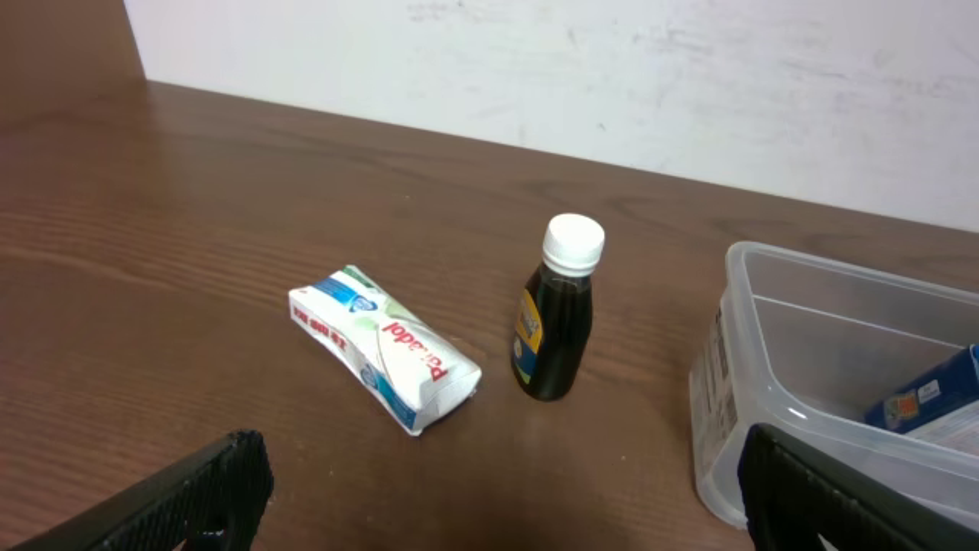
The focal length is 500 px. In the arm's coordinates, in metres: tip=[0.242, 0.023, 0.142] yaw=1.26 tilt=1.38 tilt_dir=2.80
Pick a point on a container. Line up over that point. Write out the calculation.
Container: at (831, 329)
Spot straight below the gripper: below the picture
Error right in the picture ≈ 0.219 m
Error up in the picture ≈ 0.163 m
Picture right, in the arm's axes = (cos(yaw), sin(yaw)) = (cos(1.26), sin(1.26)) = (0.306, 0.952)
Picture up, in the arm's axes = (-sin(yaw), cos(yaw)) = (-0.952, 0.306)
Move = error right × picture right + error up × picture up = 0.219 × (0.306, 0.952) + 0.163 × (-0.952, 0.306) = (-0.088, 0.258) m
Goal = tip + move = (0.242, 0.023) + (-0.088, 0.258) = (0.154, 0.281) m
Length of the move = √((-0.088)² + 0.258²) = 0.273 m
Lined up already (within 0.02 m)? 0.273 ≥ 0.02, so no
